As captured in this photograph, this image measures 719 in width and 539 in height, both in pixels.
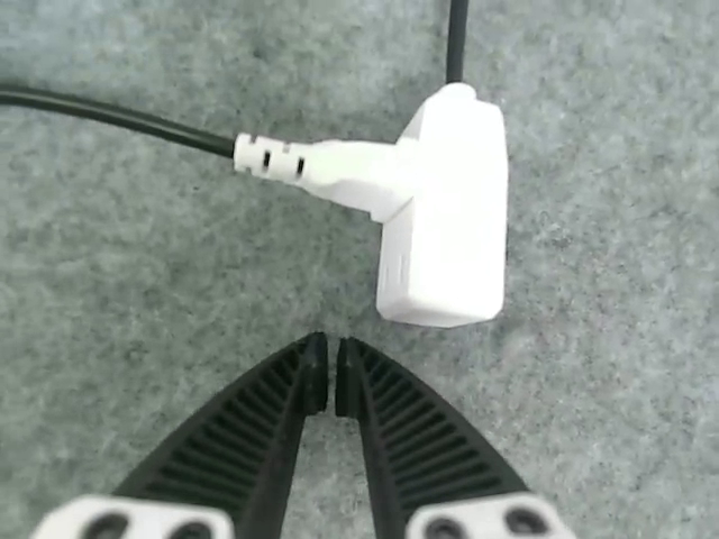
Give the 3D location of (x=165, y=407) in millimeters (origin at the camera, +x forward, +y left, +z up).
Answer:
(118, 44, -33)

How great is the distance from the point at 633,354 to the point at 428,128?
0.09 meters

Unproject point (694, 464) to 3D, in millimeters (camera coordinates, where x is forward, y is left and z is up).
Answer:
(144, -96, -57)

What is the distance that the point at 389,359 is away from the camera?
0.371ft

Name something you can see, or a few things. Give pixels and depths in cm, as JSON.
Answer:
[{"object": "seated plug", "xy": [338, 168], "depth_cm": 10.9}]

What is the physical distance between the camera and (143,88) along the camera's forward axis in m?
0.13

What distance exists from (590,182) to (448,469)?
0.326 ft

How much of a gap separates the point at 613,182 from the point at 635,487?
0.280 ft

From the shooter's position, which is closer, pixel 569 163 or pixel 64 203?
pixel 64 203

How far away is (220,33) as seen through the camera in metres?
0.13

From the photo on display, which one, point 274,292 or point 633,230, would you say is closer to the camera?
point 274,292

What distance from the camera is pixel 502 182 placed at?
0.11 metres

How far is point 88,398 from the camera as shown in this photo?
4.54 inches

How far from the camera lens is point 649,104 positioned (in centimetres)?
15.5

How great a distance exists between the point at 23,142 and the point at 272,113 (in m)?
0.06

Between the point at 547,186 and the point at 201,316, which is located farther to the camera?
the point at 547,186

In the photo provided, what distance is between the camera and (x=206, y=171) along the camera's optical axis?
12.6 centimetres

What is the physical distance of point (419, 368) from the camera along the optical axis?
0.432 feet
